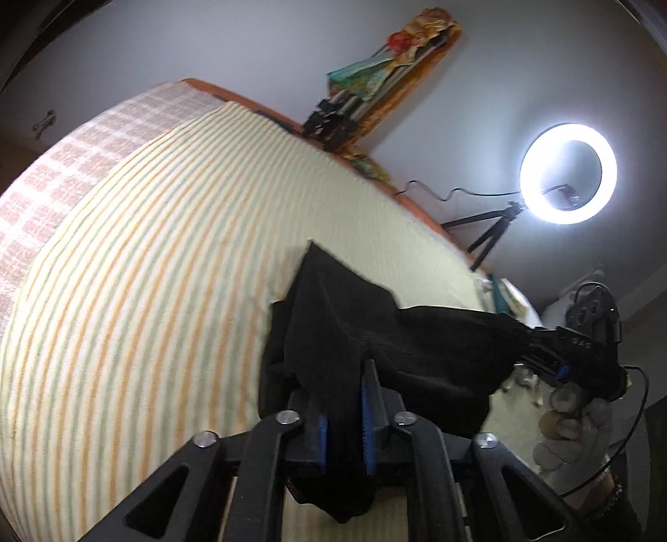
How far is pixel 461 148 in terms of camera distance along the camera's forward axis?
45.4 centimetres

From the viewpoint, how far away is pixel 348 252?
0.29m

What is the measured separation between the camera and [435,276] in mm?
407

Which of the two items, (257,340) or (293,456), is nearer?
(293,456)

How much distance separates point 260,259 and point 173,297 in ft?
0.26

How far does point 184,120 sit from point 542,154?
24.01 inches

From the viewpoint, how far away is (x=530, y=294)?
0.78 m

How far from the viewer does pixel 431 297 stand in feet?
1.19

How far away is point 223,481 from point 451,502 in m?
0.06

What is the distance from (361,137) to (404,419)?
0.45m

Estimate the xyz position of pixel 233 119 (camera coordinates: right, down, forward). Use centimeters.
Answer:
(-13.7, -21.0, 31.0)

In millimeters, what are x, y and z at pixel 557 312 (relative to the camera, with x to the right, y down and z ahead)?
(800, 130, 710)

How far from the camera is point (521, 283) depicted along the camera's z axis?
0.75 metres

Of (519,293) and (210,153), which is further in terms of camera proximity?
(519,293)

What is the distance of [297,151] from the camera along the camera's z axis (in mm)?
353

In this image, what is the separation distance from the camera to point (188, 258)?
174mm

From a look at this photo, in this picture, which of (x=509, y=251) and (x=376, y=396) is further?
(x=509, y=251)

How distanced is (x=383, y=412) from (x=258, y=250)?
0.17 m

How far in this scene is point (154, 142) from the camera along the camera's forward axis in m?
0.21

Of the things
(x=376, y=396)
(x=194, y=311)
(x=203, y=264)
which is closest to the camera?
(x=376, y=396)

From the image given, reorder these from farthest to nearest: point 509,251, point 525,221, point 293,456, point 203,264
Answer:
point 509,251 > point 525,221 > point 203,264 > point 293,456

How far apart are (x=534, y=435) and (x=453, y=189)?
0.56m

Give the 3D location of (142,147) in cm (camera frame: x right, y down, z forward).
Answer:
(-18.8, -12.6, 19.6)
